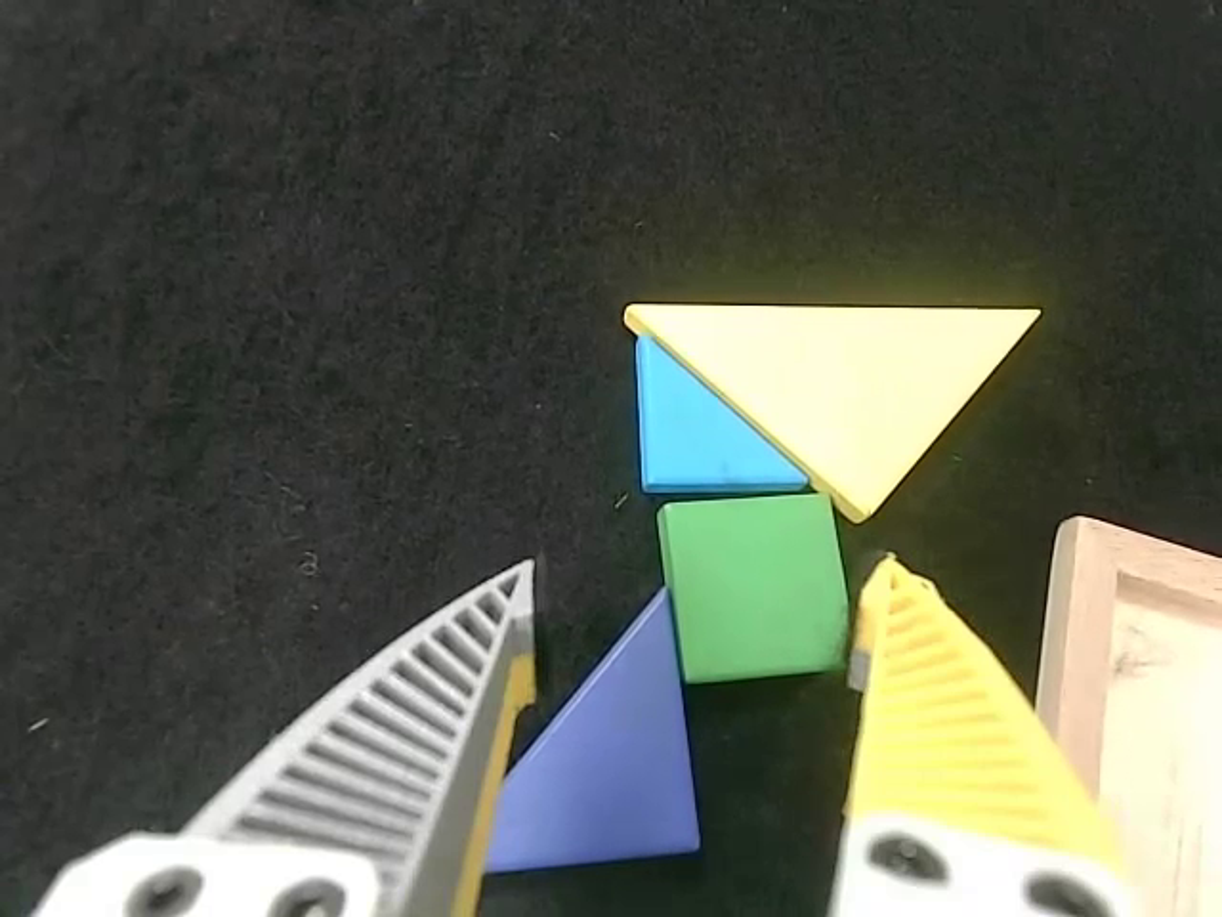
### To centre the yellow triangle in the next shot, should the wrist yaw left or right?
right

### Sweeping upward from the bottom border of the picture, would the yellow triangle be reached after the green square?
yes

